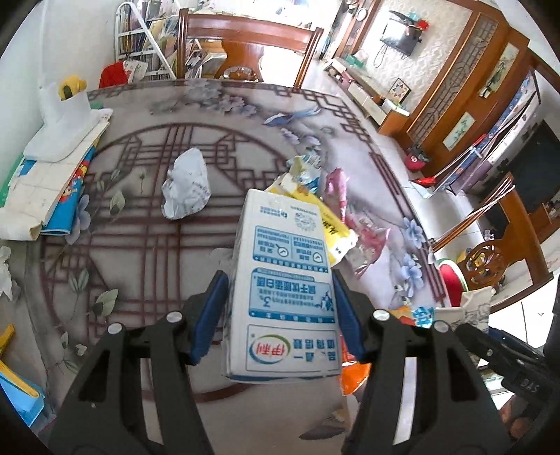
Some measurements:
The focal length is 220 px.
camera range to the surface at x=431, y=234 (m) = 1.57
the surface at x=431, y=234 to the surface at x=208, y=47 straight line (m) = 2.50
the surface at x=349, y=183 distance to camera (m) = 0.37
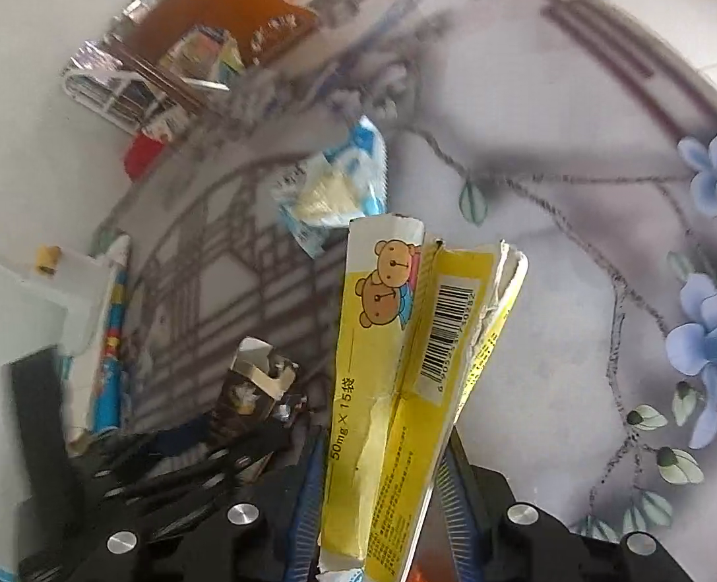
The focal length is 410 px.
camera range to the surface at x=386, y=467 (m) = 0.10
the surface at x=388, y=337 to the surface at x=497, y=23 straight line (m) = 0.32
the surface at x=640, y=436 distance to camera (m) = 0.13
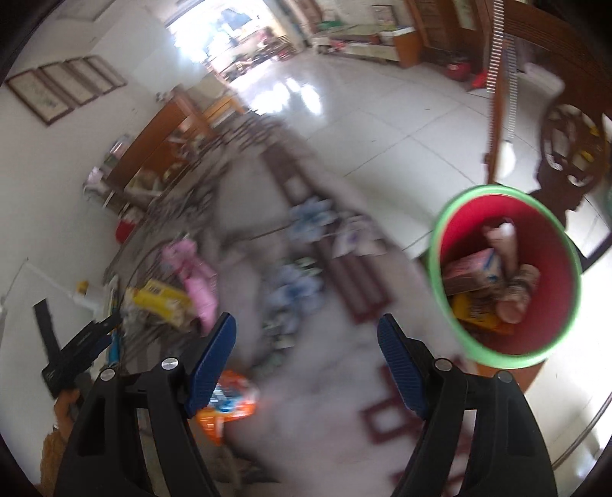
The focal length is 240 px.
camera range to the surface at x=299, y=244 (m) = 0.28
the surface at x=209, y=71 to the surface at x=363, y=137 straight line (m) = 2.92
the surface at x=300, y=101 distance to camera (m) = 2.09
